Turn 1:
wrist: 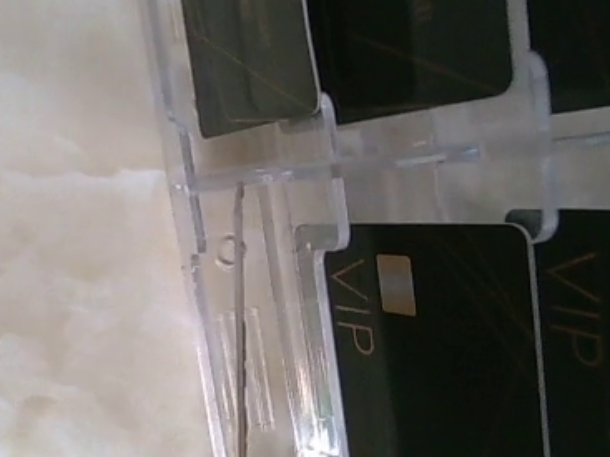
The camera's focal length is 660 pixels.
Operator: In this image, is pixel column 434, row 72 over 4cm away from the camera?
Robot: yep
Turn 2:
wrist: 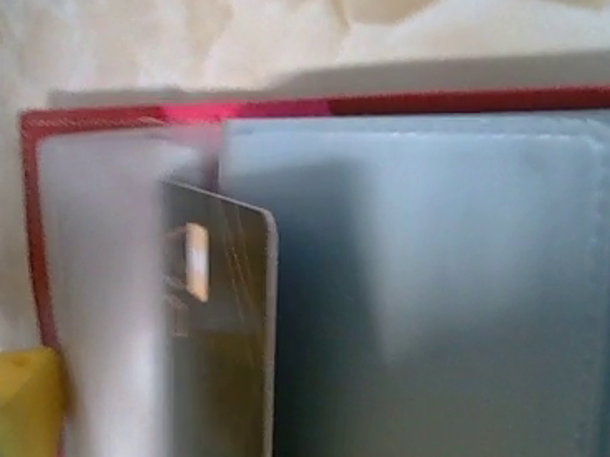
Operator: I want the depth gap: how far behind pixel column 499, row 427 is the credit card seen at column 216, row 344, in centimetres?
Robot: Around 2.4cm, I think.
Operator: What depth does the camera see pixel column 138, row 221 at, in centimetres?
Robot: Around 12.5cm.
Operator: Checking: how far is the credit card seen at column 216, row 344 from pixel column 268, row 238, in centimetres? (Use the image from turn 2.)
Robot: It's about 2.5cm.
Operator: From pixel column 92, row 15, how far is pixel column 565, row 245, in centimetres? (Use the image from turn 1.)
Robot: About 11.5cm, straight-line.
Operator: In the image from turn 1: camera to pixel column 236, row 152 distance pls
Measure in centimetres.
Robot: I'd say 15.8cm.
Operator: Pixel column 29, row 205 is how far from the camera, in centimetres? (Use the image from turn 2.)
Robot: 17.2cm.
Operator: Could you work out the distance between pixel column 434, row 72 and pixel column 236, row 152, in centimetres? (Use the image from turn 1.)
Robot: Roughly 6.3cm.
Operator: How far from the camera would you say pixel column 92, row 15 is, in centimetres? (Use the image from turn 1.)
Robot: I'd say 15.3cm.
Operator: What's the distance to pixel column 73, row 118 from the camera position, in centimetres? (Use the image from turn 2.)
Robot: Its depth is about 15.2cm.
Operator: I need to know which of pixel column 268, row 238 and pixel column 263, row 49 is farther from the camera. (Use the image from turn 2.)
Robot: The more distant is pixel column 263, row 49.
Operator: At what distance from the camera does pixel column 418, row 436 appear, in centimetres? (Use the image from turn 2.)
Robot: Looks like 7.9cm.
